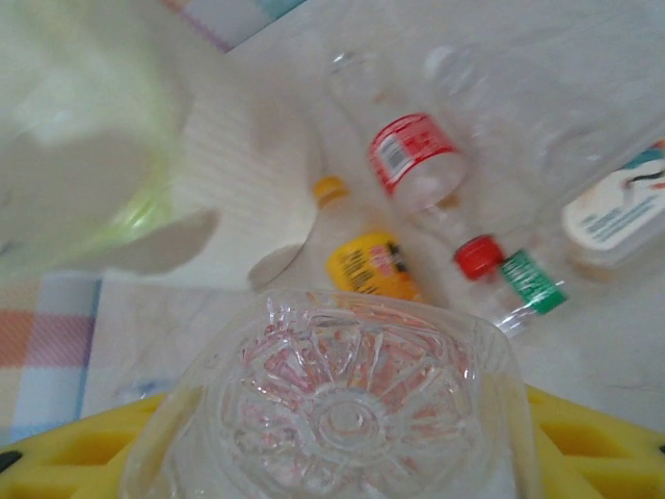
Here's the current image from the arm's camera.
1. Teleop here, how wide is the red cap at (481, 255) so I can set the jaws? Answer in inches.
1.1 in.
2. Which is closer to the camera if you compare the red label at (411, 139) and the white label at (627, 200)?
The white label.
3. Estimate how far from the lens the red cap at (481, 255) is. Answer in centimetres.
26.3 cm.
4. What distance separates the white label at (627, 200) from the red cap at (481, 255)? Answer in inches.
3.3 in.
